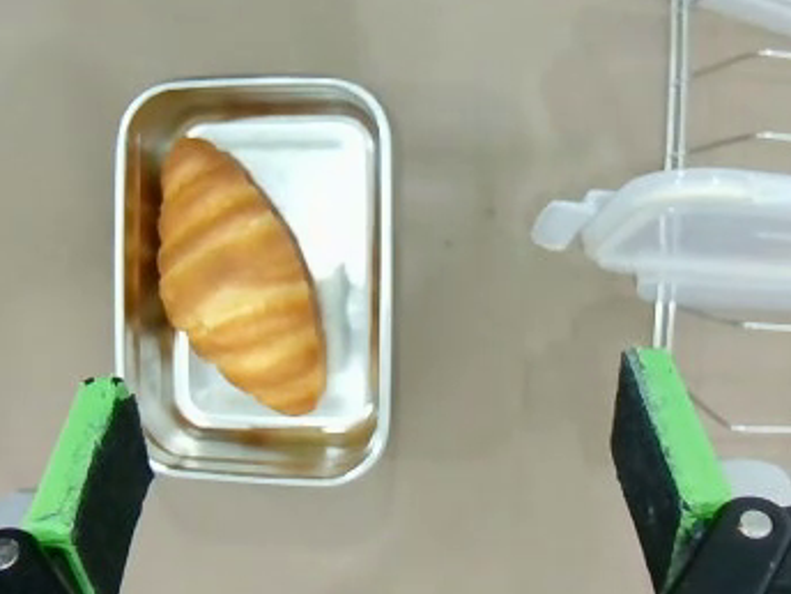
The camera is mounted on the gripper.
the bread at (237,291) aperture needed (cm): 7.0
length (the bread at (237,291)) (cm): 14.1
